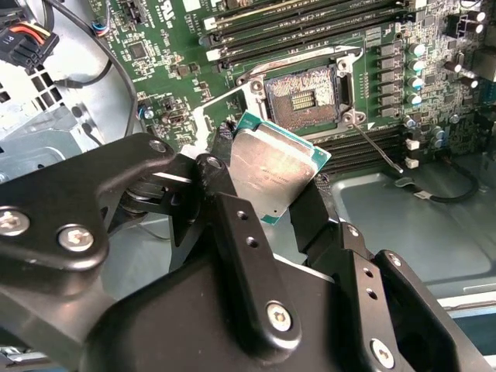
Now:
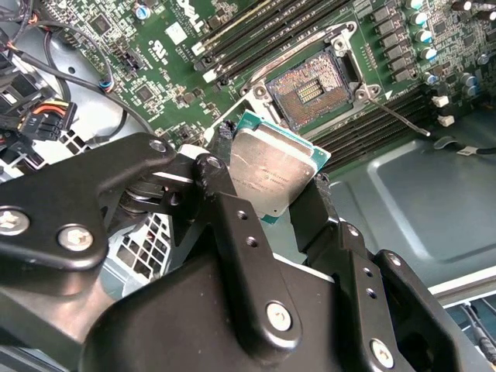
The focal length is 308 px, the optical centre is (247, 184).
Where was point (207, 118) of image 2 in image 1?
[196, 96]
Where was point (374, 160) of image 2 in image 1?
[340, 182]
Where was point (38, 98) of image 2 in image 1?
[16, 16]
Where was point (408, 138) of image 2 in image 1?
[374, 169]
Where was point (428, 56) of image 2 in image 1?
[413, 102]
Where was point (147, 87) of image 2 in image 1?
[143, 45]
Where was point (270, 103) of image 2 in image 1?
[263, 100]
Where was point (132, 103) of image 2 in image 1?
[120, 56]
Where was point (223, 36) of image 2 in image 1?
[238, 20]
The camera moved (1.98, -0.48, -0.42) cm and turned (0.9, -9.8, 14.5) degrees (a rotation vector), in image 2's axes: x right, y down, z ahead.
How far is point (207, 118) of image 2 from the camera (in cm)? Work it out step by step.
In image 1: (196, 96)
Lens distortion: small
Corrected for the turn = (196, 96) rotated by (-0.9, 9.8, -14.5) degrees = (229, 111)
Shift in x = 229 - 207 = 22 px
Pixels from centre = 229 - 247 = -18 px
Depth = (focal length × move right - pixels from centre × move ahead) / shift = (308 × 1.98 - (-18) × (-0.42)) / 22 = (609.84 - 7.56) / 22 = 602.28 / 22 = 27.4 cm
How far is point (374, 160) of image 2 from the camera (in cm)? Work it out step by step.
In image 1: (340, 182)
Lens distortion: small
Corrected for the turn = (340, 182) rotated by (-0.9, 9.8, -14.5) degrees = (397, 155)
Shift in x = 397 - 374 = 23 px
Pixels from centre = 397 - 247 = 150 px
Depth = (focal length × move right - pixels from centre × move ahead) / shift = (308 × 1.98 - 150 × (-0.42)) / 23 = (609.84 - (-63)) / 23 = 672.84 / 23 = 29.3 cm
